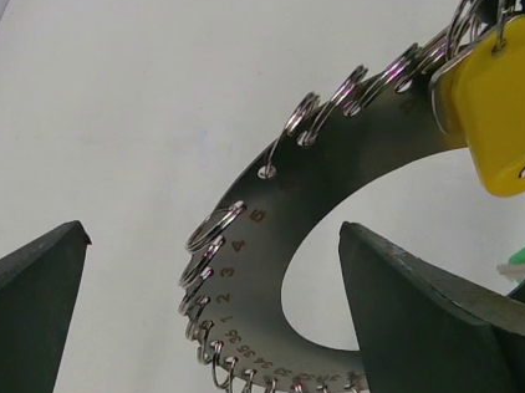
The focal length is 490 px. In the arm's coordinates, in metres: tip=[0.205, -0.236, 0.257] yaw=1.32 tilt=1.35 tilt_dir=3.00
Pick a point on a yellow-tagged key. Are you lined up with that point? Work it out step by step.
Yellow-tagged key: pixel (506, 88)
Spot straight below the gripper: (359, 335)
Offset right in the image ≈ 0.082 m
Offset up in the image ≈ 0.010 m
Image right, in the arm's axes = (cos(yaw), sin(yaw)) = (cos(1.32), sin(1.32)) = (0.248, 0.969)
Image up, in the arm's axes = (-sin(yaw), cos(yaw)) = (-0.969, 0.248)
Move = offset right · image right + offset up · image up = 0.082 · (0.248, 0.969) + 0.010 · (-0.969, 0.248) = (0.011, 0.082) m
Target = tip + move = (0.205, -0.236) + (0.011, 0.082) = (0.216, -0.154) m
Distance to move = √(0.011² + 0.082²) = 0.083 m
Lined up (within 0.02 m)? 0.083 ≥ 0.02, so no
